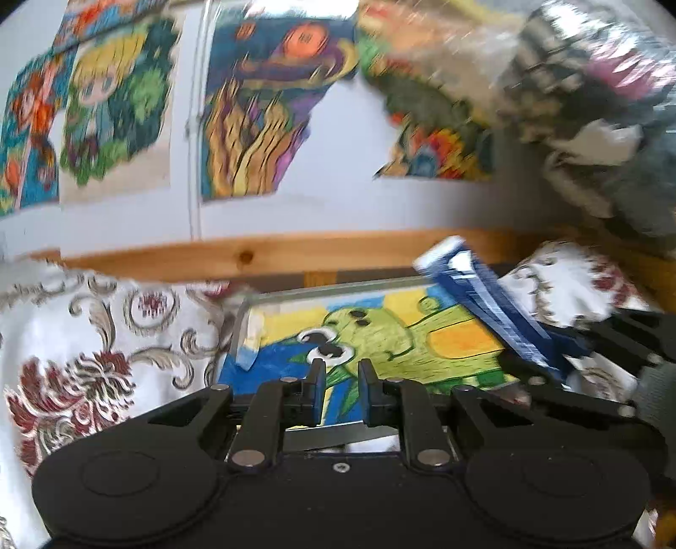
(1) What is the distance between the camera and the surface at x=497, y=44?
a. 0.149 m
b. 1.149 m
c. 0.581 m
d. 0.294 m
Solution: d
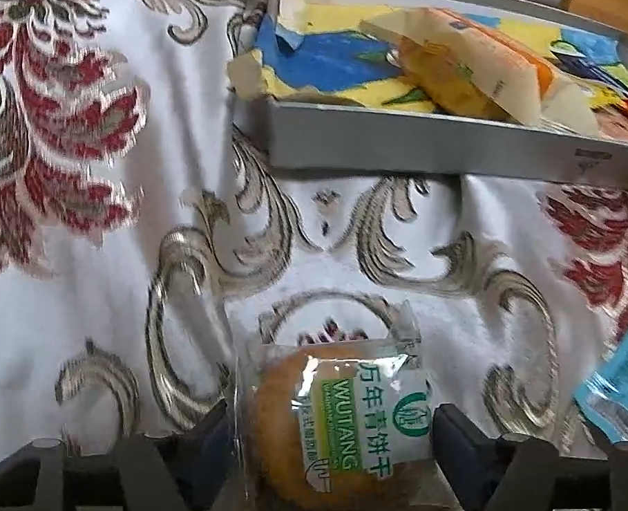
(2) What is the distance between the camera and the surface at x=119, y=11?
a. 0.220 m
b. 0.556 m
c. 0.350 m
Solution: a
